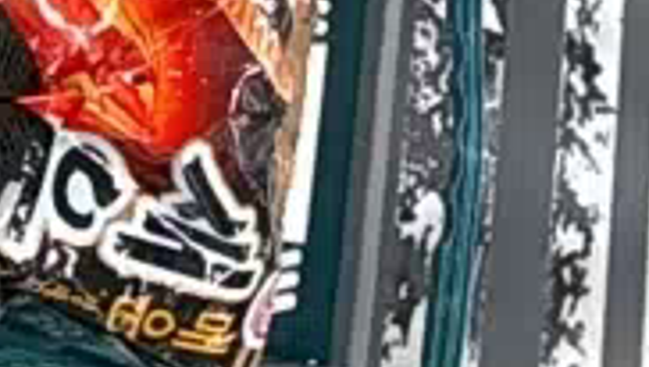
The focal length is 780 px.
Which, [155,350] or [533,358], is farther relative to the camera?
[533,358]

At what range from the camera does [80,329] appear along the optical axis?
26.7 centimetres

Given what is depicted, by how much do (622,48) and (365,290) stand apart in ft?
8.527

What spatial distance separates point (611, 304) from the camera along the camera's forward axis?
266.4 cm

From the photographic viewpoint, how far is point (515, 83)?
7.145 ft

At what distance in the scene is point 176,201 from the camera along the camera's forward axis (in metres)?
0.269

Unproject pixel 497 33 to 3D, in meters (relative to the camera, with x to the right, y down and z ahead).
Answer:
(0.466, -0.409, 2.090)

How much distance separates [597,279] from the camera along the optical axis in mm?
2584

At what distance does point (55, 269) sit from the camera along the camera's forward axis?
0.837 ft

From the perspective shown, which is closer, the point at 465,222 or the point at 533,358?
the point at 465,222

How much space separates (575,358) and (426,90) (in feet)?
3.768

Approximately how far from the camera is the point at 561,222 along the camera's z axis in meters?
2.399

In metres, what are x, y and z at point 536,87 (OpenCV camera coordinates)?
(0.612, -0.284, 2.260)

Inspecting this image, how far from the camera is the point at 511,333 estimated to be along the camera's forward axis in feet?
7.223

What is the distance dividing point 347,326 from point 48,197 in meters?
0.143

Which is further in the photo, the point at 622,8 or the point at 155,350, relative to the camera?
the point at 622,8

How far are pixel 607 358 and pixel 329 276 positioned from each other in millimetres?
2556

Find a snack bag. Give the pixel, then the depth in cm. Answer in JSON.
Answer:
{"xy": [140, 40], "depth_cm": 26.1}
